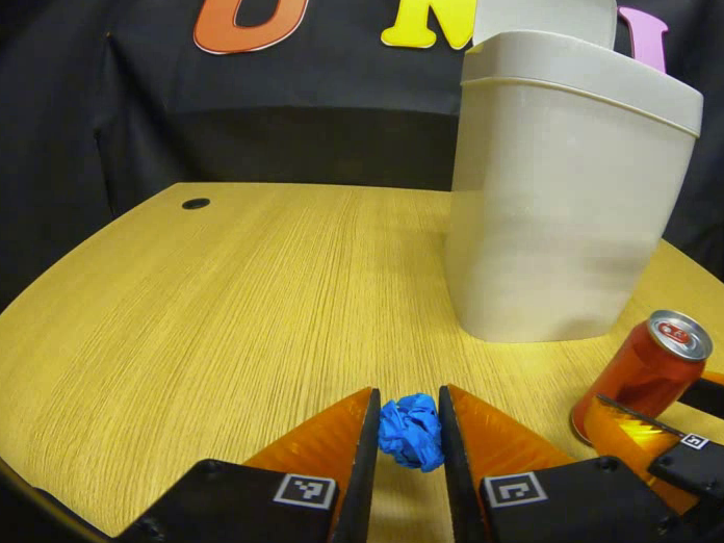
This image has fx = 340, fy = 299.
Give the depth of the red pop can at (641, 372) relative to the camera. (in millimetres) 125
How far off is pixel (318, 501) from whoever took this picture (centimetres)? 6.0
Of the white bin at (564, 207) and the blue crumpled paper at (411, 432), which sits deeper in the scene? white bin
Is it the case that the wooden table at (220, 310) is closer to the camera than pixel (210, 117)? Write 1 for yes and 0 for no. 1
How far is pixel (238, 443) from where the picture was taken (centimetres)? 17.5
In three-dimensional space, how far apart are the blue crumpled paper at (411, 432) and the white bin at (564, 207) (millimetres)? 183
